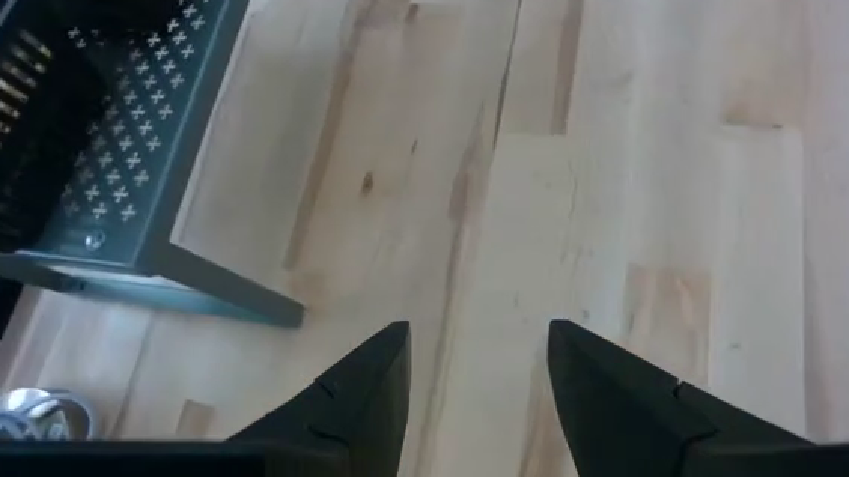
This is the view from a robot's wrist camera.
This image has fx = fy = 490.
finger alignment to the basket at (27, 98): 17 cm left; 5 cm up.
